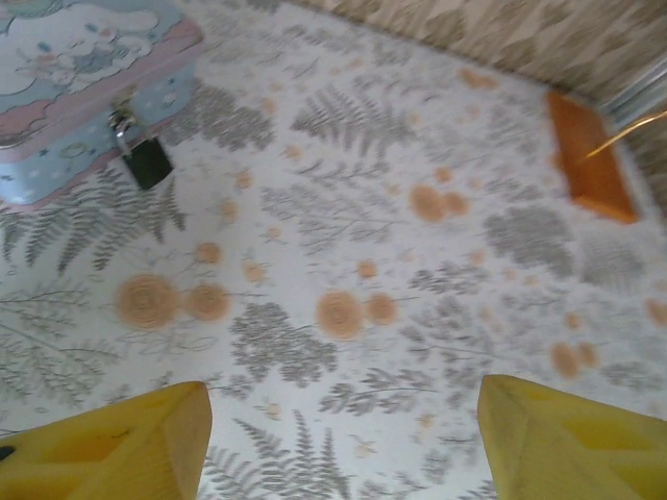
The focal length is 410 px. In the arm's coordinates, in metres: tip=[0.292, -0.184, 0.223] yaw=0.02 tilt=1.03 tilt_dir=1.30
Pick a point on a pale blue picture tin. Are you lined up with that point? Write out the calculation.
Pale blue picture tin: at (73, 88)
Spot straight below the gripper: (205, 450)
Offset right in the image: about -0.118 m
Offset up in the image: about 0.191 m
Image right, in the arm's axes = (cos(yaw), sin(yaw)) = (cos(0.02), sin(0.02)) = (1.000, 0.020)
Image up, in the arm's axes = (-sin(yaw), cos(yaw)) = (-0.020, 1.000)
Move = offset right * image right + offset up * image up = -0.118 * (1.000, 0.020) + 0.191 * (-0.020, 1.000) = (-0.122, 0.189) m
Goal = tip + move = (0.292, -0.184) + (-0.122, 0.189) = (0.170, 0.005) m
Distance to move = sqrt((-0.122)^2 + 0.189^2) = 0.225 m
Lined up (within 0.02 m)? 0.225 >= 0.02, so no
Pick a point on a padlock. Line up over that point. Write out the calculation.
Padlock: at (147, 158)
Spot straight below the gripper: (205, 450)
Offset right in the image: about -0.075 m
Offset up in the image: about 0.194 m
Image right, in the arm's axes = (cos(yaw), sin(yaw)) = (cos(0.02), sin(0.02)) = (1.000, 0.020)
Image up, in the arm's axes = (-sin(yaw), cos(yaw)) = (-0.020, 1.000)
Move = offset right * image right + offset up * image up = -0.075 * (1.000, 0.020) + 0.194 * (-0.020, 1.000) = (-0.079, 0.193) m
Goal = tip + move = (0.292, -0.184) + (-0.079, 0.193) = (0.213, 0.009) m
Distance to move = sqrt((-0.079)^2 + 0.193^2) = 0.209 m
Already lined up (within 0.02 m)? 0.209 >= 0.02, so no
